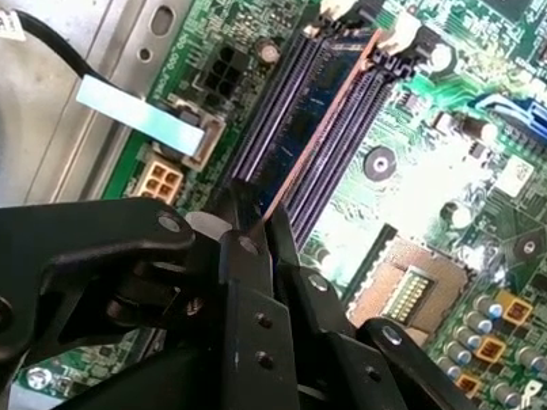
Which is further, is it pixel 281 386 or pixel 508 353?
pixel 508 353

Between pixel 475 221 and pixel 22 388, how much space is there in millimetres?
180

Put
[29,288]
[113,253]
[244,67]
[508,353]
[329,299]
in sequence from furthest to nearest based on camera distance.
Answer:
[508,353] > [244,67] > [329,299] > [113,253] > [29,288]

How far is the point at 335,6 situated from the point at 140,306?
0.331 ft

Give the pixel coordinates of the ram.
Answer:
(318, 131)

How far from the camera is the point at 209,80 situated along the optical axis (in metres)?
0.16

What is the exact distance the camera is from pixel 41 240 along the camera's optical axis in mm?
82

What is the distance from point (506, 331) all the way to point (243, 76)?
0.15 metres

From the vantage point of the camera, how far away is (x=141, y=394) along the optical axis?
73 millimetres

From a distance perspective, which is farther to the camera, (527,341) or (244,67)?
(527,341)

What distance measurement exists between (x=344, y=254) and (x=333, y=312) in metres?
0.08

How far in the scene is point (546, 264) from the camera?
22.3 cm

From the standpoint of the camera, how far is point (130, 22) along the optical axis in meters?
0.17

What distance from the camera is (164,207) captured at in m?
0.12

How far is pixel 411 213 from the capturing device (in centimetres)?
19.9

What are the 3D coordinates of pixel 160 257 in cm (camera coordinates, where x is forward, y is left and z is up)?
(10.3, 2.2, -1.0)

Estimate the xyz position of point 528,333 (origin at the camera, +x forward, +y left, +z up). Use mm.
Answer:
(231, -107, -54)

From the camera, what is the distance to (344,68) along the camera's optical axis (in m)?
0.15
